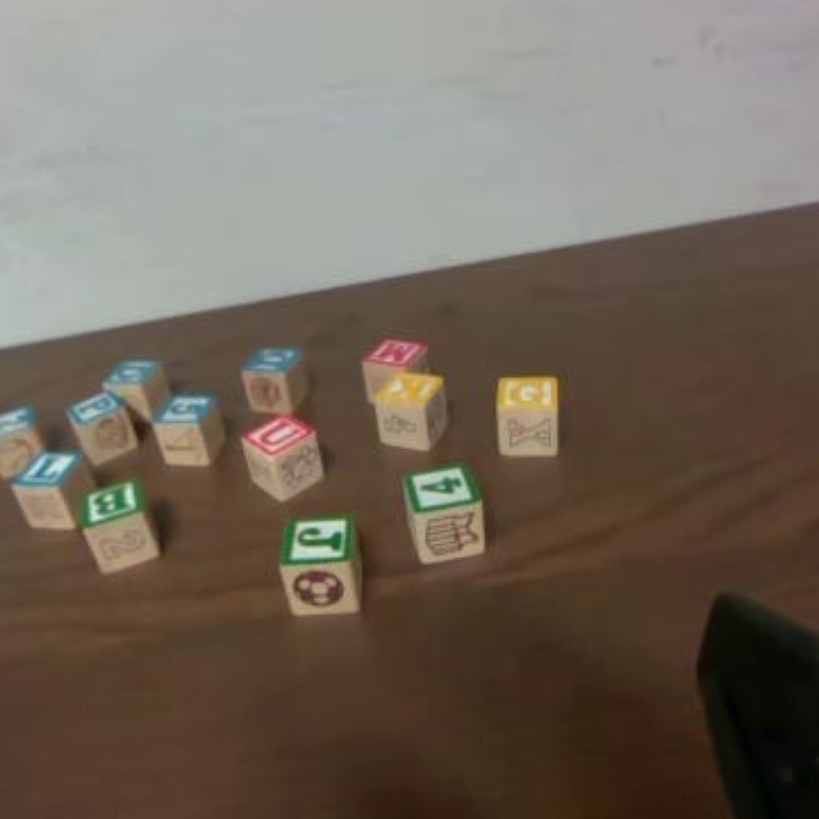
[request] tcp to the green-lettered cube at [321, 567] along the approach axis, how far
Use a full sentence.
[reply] Moving straight along its axis, the tool tip reaches the level of the green-lettered cube at [321, 567] after 18.0 cm.
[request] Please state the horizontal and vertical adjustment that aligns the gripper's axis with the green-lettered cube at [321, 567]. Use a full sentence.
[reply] In the gripper's own frame, pointing the fingers straight at the green-lettered cube at [321, 567] calls for a shift of 0.3 cm right and 11.7 cm down.
